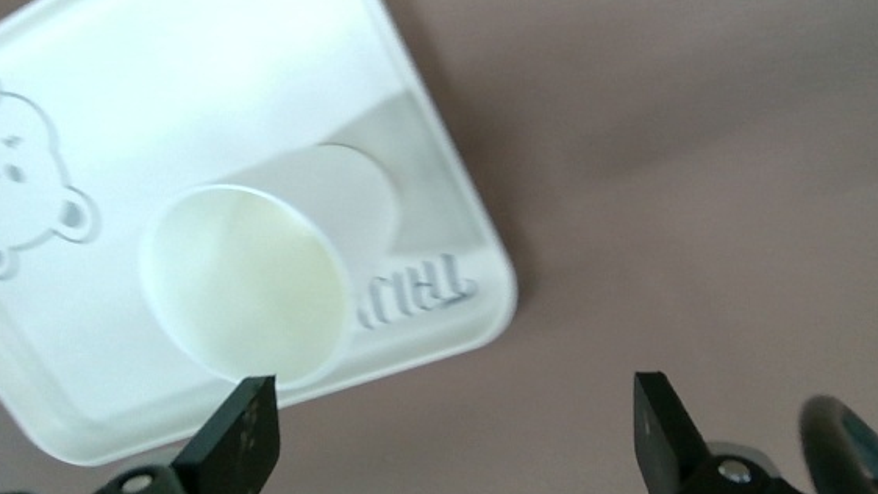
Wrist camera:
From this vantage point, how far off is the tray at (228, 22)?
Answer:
The depth is 25.6 cm.
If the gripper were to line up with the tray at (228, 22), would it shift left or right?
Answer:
My answer: left.
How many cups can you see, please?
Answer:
Just one cup.
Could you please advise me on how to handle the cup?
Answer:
Please grip it gently by its sides and keep it upright, in case there is anything inside that could spill.
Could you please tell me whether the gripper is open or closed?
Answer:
The gripper is open, with its two jaws spread well apart.
